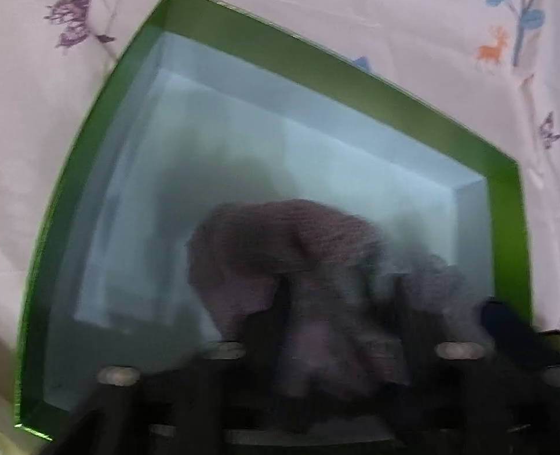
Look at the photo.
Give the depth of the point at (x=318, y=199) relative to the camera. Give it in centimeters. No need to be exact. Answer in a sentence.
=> That's 23 cm.
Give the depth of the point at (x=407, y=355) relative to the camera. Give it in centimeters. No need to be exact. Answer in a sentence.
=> That's 8 cm.
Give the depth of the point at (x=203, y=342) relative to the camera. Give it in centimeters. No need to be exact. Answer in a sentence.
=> That's 18 cm.
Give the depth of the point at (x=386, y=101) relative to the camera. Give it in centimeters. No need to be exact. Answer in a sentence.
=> That's 20 cm.
